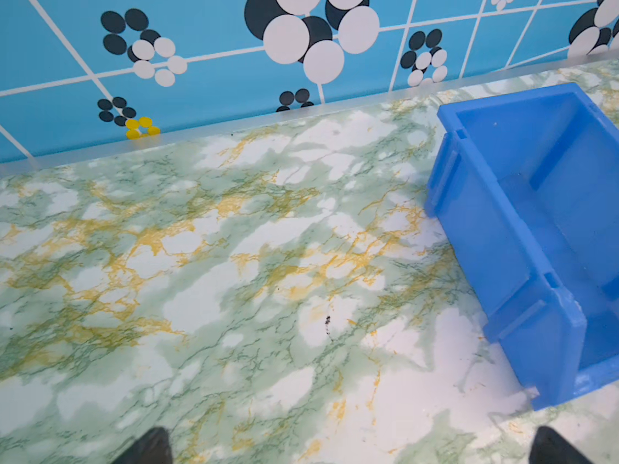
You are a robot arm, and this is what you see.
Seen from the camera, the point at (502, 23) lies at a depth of 51.7 cm.
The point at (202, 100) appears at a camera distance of 46.9 cm.
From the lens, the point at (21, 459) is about 28.4 cm away.
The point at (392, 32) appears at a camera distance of 47.8 cm.
